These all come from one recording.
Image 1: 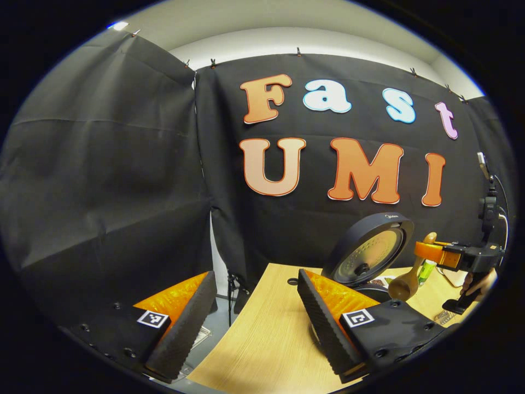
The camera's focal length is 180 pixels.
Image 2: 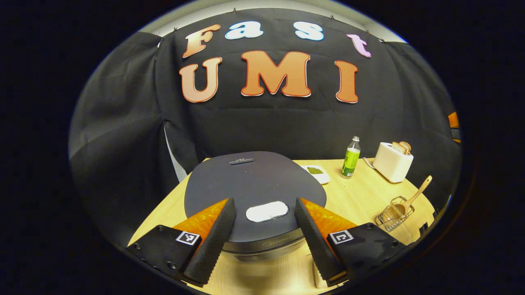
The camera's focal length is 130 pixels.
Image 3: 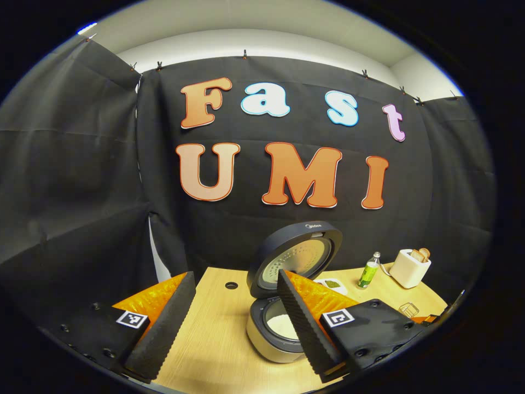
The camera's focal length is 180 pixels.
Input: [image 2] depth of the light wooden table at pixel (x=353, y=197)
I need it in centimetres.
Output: 37.2 centimeters
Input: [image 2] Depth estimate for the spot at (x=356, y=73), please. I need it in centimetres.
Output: 49.8 centimeters
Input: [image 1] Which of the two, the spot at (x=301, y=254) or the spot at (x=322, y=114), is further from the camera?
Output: the spot at (x=301, y=254)
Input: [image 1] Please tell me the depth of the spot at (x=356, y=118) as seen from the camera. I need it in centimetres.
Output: 66.5 centimeters
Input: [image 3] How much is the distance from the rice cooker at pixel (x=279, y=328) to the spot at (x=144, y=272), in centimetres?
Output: 84.3 centimeters
